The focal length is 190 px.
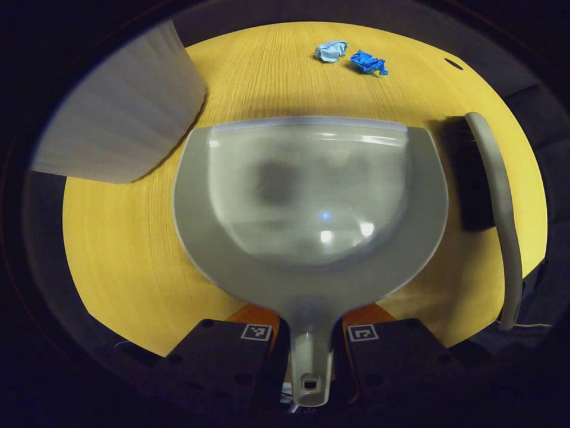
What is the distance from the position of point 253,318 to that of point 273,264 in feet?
0.197

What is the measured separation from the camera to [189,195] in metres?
0.140

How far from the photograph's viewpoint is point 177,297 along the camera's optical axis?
0.167 meters

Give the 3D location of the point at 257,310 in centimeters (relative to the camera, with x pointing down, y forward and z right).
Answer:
(6.5, 10.1, -1.8)

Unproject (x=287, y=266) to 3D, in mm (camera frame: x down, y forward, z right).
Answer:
(47, 145, 1)

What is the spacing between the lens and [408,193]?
13.8cm

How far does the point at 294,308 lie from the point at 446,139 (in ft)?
0.837

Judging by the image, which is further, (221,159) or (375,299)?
(221,159)

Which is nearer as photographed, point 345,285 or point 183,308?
point 345,285

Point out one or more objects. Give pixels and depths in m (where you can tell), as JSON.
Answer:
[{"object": "desk", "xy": [126, 261]}, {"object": "dustpan", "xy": [310, 197], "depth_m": 0.151}]

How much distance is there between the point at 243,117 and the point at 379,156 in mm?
143

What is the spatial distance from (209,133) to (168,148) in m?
0.049

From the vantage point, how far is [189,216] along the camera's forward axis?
13.4 cm

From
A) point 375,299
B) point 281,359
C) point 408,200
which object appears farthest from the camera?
point 408,200

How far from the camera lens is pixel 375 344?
0.053 metres

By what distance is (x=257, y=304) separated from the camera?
4.07 inches

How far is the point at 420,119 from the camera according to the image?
0.506ft

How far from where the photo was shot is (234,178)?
0.520 feet
